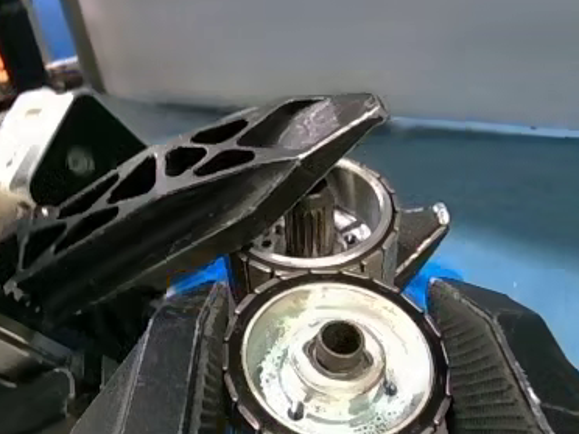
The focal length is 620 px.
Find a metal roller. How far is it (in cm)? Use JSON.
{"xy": [333, 360], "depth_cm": 8.4}
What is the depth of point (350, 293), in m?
0.094
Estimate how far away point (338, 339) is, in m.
0.088
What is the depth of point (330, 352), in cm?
8.4
